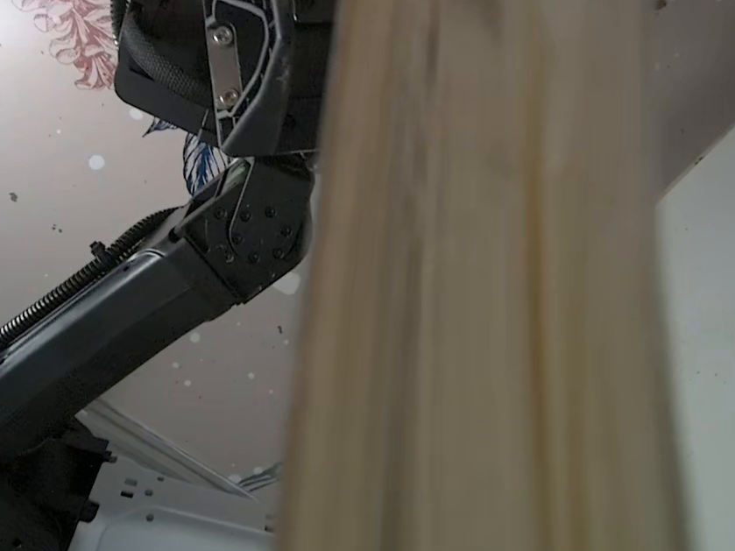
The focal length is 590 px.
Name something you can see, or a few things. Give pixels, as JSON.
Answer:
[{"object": "held book", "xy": [480, 298]}]

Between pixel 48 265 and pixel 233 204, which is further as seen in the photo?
pixel 48 265

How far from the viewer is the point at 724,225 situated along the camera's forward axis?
0.562m

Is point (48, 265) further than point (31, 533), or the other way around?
point (48, 265)

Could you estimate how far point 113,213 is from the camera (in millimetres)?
685

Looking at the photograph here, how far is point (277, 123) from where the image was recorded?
212 millimetres

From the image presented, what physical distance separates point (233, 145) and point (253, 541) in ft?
1.031

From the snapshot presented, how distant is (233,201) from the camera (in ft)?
1.071

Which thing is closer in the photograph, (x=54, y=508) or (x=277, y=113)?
(x=277, y=113)

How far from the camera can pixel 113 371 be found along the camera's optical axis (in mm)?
361

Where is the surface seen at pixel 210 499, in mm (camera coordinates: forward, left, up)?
(460, 115, -154)

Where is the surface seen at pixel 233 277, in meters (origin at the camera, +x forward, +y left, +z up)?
(0.340, 0.075, 0.000)

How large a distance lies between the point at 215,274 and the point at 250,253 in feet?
0.077

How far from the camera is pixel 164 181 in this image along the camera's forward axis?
67.5 centimetres

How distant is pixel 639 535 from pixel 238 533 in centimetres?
41.2

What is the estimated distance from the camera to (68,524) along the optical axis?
1.298ft

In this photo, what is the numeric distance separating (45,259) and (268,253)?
48.5 cm

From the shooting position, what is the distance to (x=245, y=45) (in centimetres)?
21.5
